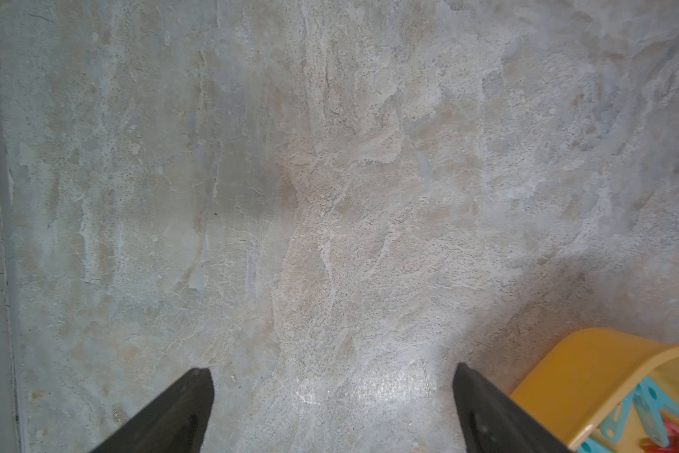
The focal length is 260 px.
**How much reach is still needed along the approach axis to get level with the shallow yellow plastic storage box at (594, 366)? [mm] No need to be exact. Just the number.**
48

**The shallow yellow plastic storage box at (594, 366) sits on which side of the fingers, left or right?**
right

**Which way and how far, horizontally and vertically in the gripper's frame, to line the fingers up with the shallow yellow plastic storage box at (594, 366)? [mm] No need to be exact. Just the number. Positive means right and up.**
(163, -61)

